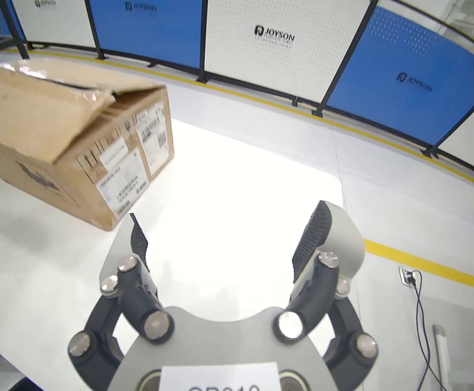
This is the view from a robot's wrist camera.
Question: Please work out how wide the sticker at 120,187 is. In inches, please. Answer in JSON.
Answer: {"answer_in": 3}

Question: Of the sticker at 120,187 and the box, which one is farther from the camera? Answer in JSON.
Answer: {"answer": "sticker"}

